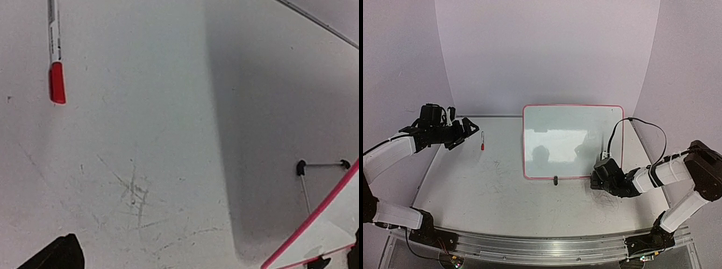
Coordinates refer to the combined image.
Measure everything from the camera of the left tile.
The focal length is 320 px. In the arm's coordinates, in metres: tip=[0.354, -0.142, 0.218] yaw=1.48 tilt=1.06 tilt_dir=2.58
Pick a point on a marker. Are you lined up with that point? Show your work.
Marker: at (57, 82)
Where the gripper would land, going straight down: (64, 234)
Error right in the image ≈ -0.031 m
Error up in the image ≈ 0.140 m
Image right, in the arm's axes = (cos(yaw), sin(yaw)) = (cos(1.48), sin(1.48)) = (0.091, 0.996)
Image up, in the arm's axes = (-sin(yaw), cos(yaw)) = (-0.996, 0.091)
Move = error right × image right + error up × image up = -0.031 × (0.091, 0.996) + 0.140 × (-0.996, 0.091) = (-0.142, -0.018) m
Goal = tip + move = (0.354, -0.142) + (-0.142, -0.018) = (0.212, -0.160) m
Length of the move = √((-0.142)² + (-0.018)²) = 0.143 m
Lined up (within 0.02 m)? 0.143 ≥ 0.02, so no
